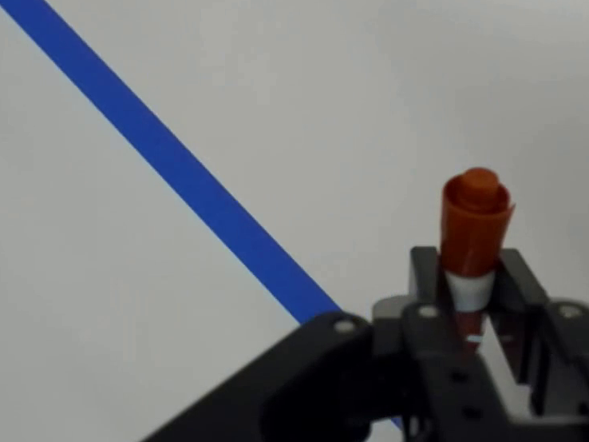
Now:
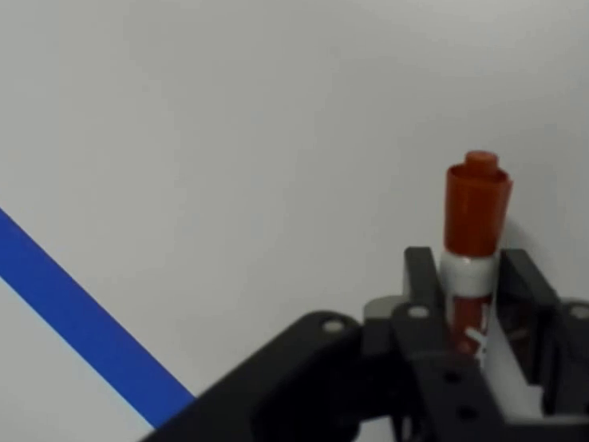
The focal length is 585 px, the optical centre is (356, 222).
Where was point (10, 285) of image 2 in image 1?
[165, 184]
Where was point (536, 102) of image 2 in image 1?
[567, 39]
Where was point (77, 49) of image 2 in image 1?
[225, 5]
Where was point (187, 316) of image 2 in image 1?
[297, 206]
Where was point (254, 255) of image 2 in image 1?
[349, 159]
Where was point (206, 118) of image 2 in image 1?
[318, 55]
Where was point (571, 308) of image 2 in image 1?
on the gripper
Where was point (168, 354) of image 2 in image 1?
[281, 236]
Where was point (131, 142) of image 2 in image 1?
[261, 74]
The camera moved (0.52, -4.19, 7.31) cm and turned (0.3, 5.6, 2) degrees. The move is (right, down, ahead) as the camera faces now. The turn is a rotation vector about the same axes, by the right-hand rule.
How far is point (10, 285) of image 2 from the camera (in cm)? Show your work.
Match in image 1: (165, 184)
Lens distortion: small
Corrected for the turn = (165, 184) rotated by (-0.3, -5.6, -2) degrees = (98, 194)
Parallax in y = 194 - 285 = -91 px
Pixels from centre = 194 - 222 = -28 px
Depth = (focal length * move down - pixels from centre * move ahead) / parallax = (585 * (-4.19) - (-28) * 7.31) / (-91) = (-2451.15 - (-204.68)) / (-91) = -2246.47 / (-91) = 24.7 cm
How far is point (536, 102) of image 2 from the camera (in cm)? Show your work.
Match in image 1: (567, 39)
Lens distortion: small
Corrected for the turn = (567, 39) rotated by (-0.3, -5.6, -2) degrees = (498, 42)
Parallax in y = 42 - 102 = -60 px
Pixels from centre = 42 - 222 = -180 px
Depth = (focal length * move down - pixels from centre * move ahead) / parallax = (585 * (-4.19) - (-180) * 7.31) / (-60) = (-2451.15 - (-1315.8)) / (-60) = -1135.35 / (-60) = 18.9 cm
